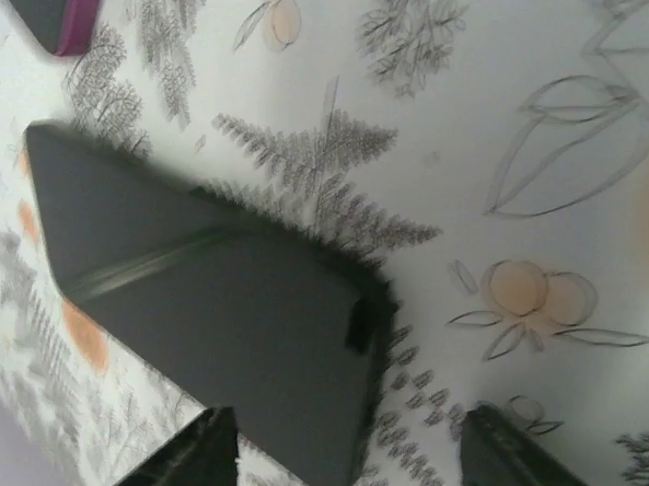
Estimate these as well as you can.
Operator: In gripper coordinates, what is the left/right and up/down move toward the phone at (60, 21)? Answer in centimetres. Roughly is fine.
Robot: Shift 8 cm left and 8 cm up.
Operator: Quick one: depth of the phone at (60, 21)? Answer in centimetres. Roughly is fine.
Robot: Around 13 cm.
